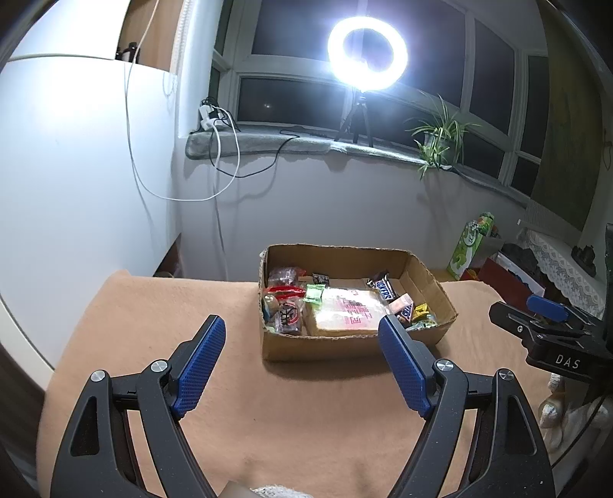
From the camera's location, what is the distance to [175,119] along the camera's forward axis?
1.741ft

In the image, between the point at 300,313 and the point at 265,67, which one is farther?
the point at 265,67

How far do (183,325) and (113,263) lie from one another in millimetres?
229

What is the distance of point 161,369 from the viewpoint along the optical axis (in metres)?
0.07

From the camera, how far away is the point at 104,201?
0.988ft

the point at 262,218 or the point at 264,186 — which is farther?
the point at 262,218

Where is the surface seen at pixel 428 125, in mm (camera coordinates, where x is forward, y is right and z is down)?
(680, 466, -474)

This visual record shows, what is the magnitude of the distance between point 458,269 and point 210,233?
101.0cm

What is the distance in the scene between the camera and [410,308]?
31.9cm

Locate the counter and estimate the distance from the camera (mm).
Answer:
[153, 326], 264 mm

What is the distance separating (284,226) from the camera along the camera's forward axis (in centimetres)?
76.1

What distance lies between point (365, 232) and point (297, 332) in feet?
2.00

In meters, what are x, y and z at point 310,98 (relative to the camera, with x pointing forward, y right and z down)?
(1.189, 0.050, -0.938)

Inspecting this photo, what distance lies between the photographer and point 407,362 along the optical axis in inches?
3.09

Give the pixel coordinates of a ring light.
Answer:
[367,54]

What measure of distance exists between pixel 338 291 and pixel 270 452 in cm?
22.5

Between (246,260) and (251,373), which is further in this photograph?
(246,260)

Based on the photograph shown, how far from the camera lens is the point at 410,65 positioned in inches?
40.85

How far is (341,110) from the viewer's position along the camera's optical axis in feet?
4.09
